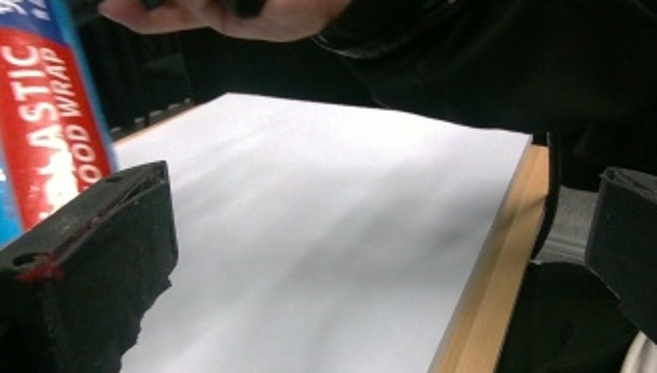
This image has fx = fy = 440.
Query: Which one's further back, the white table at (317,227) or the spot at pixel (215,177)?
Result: the spot at pixel (215,177)
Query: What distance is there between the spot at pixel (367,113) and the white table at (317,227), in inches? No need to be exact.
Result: 11 inches
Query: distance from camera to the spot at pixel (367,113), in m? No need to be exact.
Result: 0.63 meters
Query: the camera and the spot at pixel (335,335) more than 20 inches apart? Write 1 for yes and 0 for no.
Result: 0
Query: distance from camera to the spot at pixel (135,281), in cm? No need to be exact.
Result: 8 centimeters
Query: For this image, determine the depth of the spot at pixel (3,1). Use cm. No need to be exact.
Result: 20 centimeters
